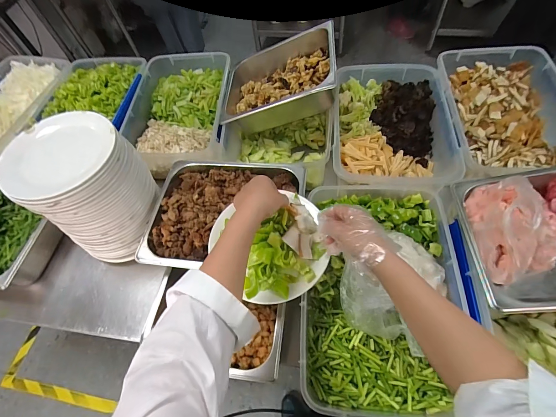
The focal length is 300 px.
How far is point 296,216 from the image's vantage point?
51.7 centimetres

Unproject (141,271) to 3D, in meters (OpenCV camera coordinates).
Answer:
(-0.342, 0.156, 0.743)

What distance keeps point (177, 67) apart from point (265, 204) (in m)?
0.788

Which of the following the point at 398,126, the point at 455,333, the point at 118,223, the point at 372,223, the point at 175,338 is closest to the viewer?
the point at 175,338

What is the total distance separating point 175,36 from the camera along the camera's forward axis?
7.278 feet

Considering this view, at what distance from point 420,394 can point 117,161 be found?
69.9 cm

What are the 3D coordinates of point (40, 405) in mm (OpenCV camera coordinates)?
(-1110, 923, 1391)

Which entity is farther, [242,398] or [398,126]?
[242,398]

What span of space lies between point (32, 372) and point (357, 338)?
5.704 feet

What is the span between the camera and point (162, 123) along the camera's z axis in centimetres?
91.2

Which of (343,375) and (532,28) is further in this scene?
(532,28)

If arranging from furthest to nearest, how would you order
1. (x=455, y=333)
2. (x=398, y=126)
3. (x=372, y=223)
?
(x=398, y=126), (x=372, y=223), (x=455, y=333)

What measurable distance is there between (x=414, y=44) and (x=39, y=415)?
316.6 cm

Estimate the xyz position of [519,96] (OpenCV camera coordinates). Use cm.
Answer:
(62.0, -28.7, 76.4)

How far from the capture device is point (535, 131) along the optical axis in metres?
0.742

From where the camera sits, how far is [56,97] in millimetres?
898

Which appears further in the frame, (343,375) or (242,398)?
(242,398)

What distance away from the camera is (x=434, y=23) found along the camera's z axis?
81.19 inches

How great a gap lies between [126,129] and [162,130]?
0.097 m

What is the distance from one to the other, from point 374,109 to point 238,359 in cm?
68.9

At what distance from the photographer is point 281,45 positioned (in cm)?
87.1

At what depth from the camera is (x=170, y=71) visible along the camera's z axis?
98.2cm

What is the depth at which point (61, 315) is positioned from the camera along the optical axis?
696 millimetres
